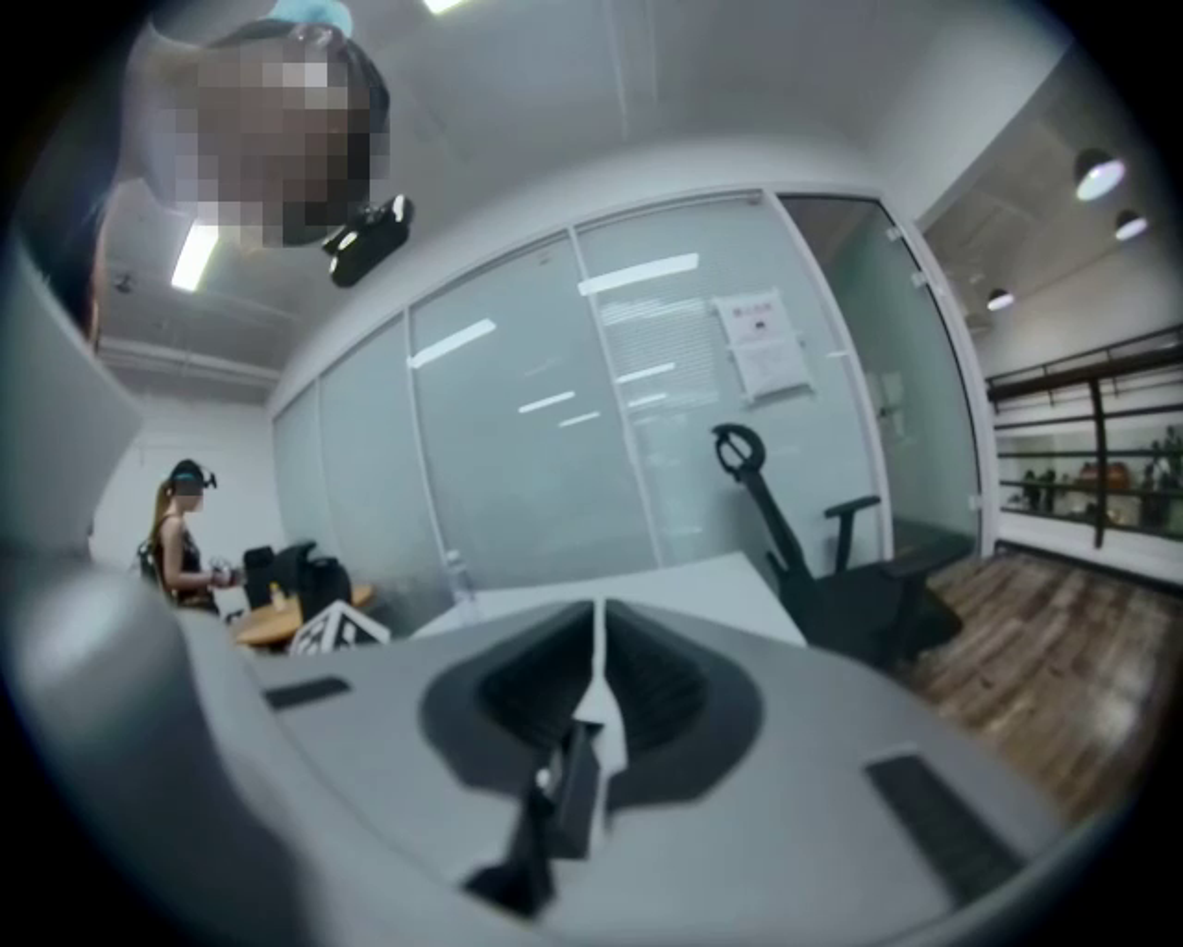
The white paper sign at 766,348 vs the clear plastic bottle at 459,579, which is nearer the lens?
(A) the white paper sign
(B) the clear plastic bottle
(B)
